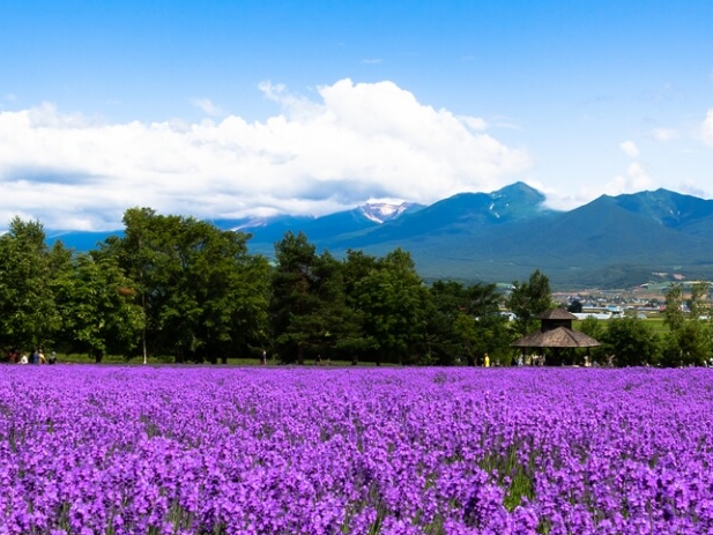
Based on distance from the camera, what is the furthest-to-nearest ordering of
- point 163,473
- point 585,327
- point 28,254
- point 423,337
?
point 585,327 → point 423,337 → point 28,254 → point 163,473

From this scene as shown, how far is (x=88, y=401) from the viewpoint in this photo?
9385 millimetres

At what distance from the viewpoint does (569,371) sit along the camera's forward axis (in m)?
21.0

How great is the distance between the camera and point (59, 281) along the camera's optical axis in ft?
130

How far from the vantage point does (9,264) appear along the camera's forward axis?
37.2 metres

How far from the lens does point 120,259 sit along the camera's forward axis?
50.2 metres

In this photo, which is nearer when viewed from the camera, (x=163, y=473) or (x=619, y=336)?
(x=163, y=473)

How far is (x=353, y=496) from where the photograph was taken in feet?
16.4

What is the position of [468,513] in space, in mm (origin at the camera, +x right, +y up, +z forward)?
(503, -1109, 4709)

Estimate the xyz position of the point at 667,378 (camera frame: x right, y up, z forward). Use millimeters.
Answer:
(4917, -1762, 16611)

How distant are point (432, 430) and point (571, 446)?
99 cm

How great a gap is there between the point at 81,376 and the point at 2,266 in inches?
968

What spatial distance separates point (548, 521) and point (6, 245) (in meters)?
35.8

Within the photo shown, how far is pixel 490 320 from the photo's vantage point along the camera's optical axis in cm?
7147

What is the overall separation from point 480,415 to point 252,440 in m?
2.55

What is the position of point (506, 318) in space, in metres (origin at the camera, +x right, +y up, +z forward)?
(11.32, -3.86, 79.12)

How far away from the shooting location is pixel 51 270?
1593 inches

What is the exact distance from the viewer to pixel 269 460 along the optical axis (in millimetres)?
5500

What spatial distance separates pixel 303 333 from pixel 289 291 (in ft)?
14.3

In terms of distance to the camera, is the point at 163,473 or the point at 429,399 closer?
the point at 163,473

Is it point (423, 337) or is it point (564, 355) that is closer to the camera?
point (564, 355)

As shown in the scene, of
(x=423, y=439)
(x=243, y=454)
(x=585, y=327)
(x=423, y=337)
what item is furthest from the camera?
(x=585, y=327)

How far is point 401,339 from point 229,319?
12776 millimetres
